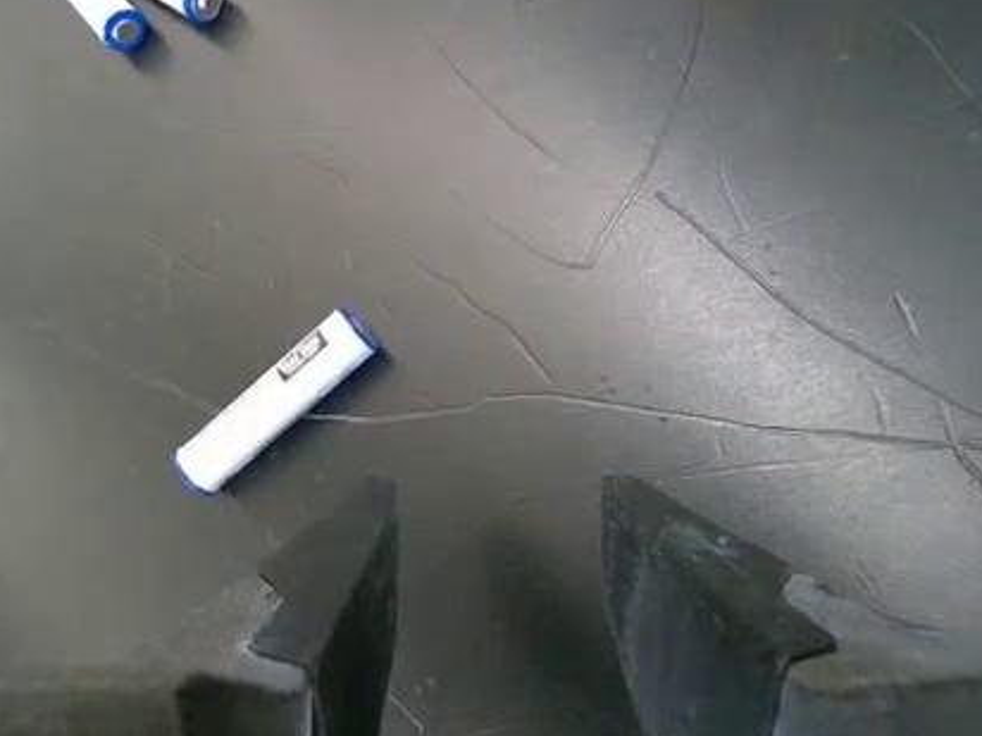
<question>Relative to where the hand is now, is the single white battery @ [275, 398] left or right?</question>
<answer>Left!</answer>
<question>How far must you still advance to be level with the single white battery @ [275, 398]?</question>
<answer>About 1.3 inches along the axis.</answer>
